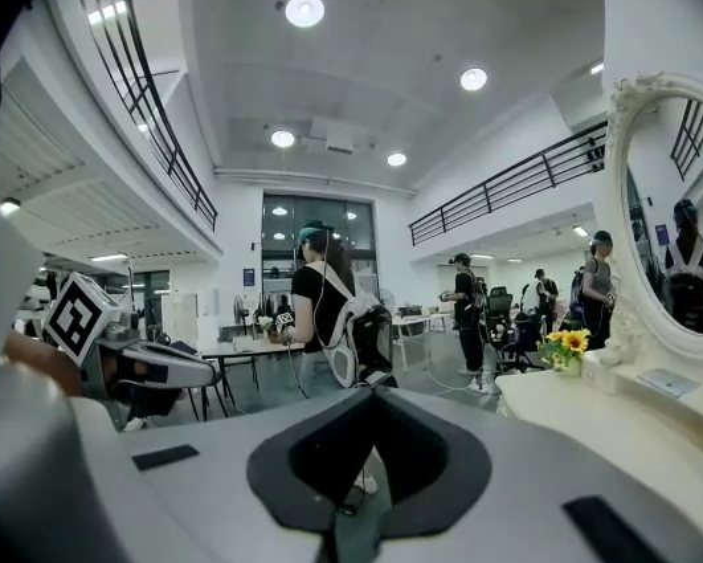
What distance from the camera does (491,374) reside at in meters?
2.046

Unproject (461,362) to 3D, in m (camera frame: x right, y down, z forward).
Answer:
(1.713, 1.274, 2.737)

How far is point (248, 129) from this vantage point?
4112 mm

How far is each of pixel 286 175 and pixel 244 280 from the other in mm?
3051

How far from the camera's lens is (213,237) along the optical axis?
13.669 ft

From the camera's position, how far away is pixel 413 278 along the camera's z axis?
6.438 m

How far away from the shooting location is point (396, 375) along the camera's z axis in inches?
104.93

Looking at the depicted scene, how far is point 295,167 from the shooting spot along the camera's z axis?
214.02 inches

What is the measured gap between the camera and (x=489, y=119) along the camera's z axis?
3.408 m

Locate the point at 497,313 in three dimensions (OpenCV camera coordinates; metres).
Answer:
(2.620, 0.560, 3.057)

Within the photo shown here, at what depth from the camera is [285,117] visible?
399.7 centimetres

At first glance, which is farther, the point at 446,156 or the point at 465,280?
the point at 446,156

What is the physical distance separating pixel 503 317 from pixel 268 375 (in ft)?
13.942

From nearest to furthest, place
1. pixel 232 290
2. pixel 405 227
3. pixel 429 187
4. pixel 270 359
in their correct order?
1. pixel 270 359
2. pixel 232 290
3. pixel 429 187
4. pixel 405 227

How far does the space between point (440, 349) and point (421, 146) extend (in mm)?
5420

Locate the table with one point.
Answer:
(636, 419)

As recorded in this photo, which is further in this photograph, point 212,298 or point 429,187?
point 429,187

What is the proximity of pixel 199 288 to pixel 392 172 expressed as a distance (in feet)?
21.584
